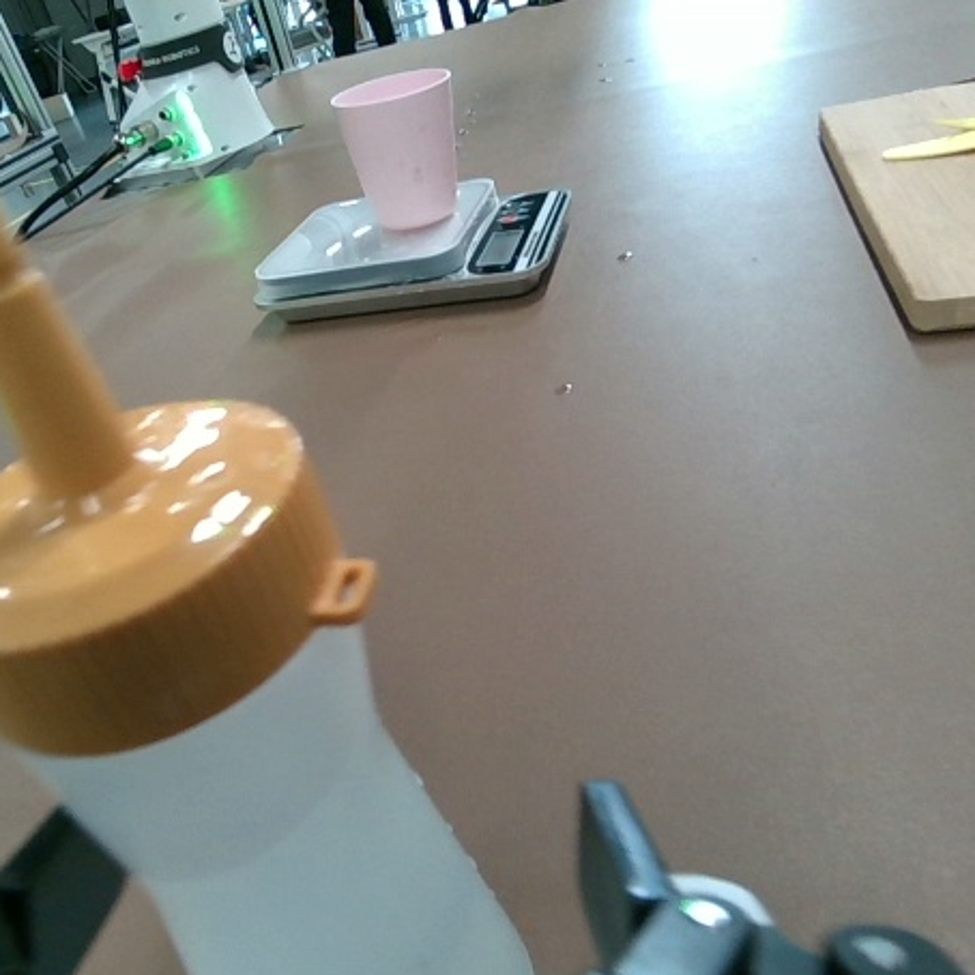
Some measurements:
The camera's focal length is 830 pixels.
[INFO] depth to the bottle @ (260, 819): 4.7 in
[INFO] left/right shift for the bottle @ (260, 819): 0.5 in to the left
